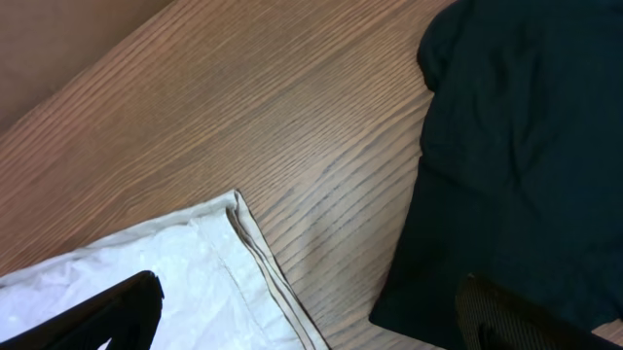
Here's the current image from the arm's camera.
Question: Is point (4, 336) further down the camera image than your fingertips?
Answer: Yes

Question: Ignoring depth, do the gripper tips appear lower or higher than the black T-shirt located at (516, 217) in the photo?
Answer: Lower

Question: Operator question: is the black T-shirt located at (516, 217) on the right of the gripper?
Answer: Yes

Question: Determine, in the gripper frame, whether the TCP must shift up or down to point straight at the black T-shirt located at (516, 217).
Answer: Down

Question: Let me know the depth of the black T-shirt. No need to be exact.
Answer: 26 cm

